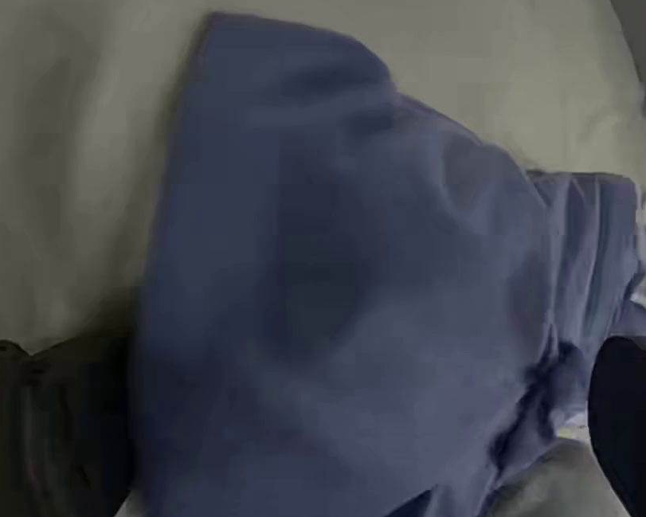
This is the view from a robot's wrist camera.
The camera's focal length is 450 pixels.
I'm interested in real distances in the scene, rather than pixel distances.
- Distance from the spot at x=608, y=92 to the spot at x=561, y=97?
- I get 29.4 centimeters.
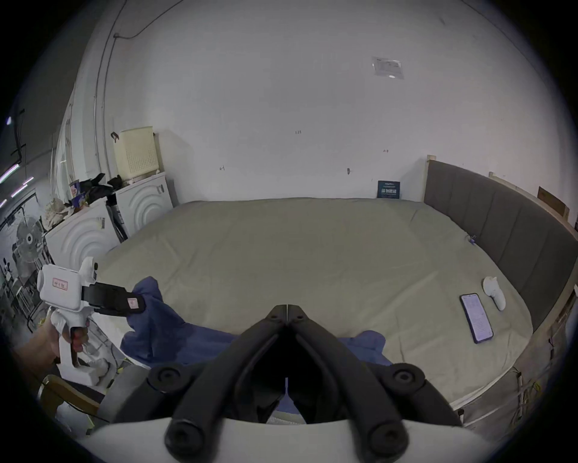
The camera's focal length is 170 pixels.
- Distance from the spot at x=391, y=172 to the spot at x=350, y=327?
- I get 110.6 centimeters.
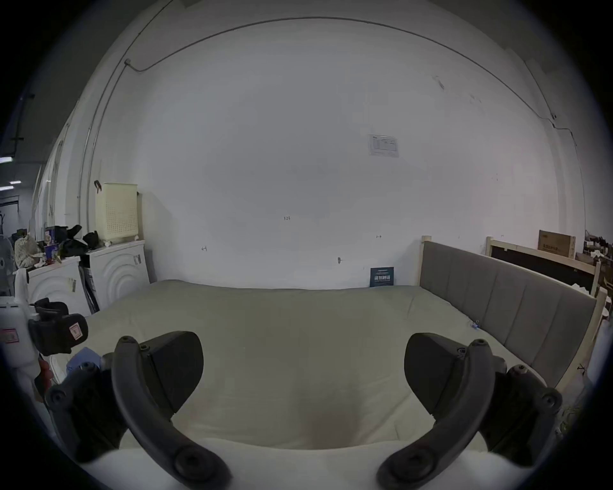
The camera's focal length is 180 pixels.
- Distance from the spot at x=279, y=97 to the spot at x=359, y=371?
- I get 160.4 centimeters.
